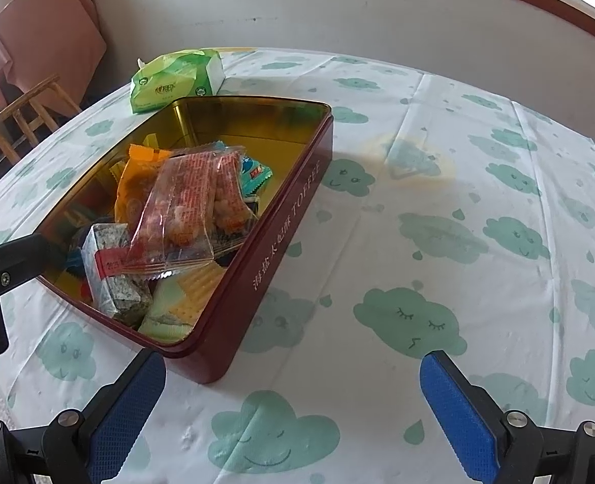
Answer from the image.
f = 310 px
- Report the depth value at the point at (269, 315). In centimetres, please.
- 18 cm.
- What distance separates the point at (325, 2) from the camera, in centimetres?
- 96 cm.
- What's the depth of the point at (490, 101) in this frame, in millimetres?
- 402 mm.
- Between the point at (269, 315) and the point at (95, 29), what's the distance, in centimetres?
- 240 cm.
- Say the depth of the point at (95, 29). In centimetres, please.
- 144 cm.
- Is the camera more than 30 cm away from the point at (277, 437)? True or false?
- False.
